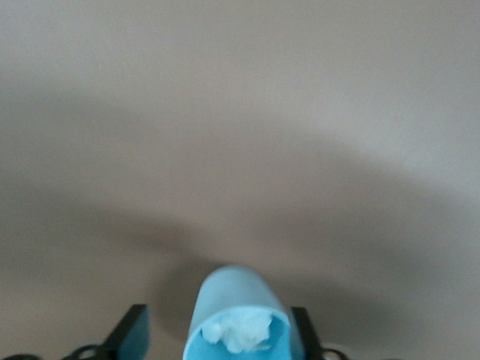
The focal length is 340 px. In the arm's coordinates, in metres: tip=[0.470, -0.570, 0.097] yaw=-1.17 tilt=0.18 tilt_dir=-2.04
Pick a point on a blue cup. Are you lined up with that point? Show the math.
Blue cup: pixel (233, 293)
Going straight down, the gripper lands at: (211, 255)
Error right in the picture ≈ 0.012 m
Error up in the picture ≈ -0.007 m
Picture right, in the arm's axes = (cos(yaw), sin(yaw)) = (cos(-1.17), sin(-1.17)) = (0.390, -0.921)
Picture up, in the arm's axes = (-sin(yaw), cos(yaw)) = (0.921, 0.390)
Move = error right · picture right + error up · picture up = 0.012 · (0.390, -0.921) + (-0.007) · (0.921, 0.390) = (-0.002, -0.014) m
New position = tip + move = (0.470, -0.570) + (-0.002, -0.014) = (0.468, -0.584) m
Length of the move = √((-0.002)² + (-0.014)²) = 0.014 m
Lined up (within 0.02 m)? 0.014 < 0.02, so yes
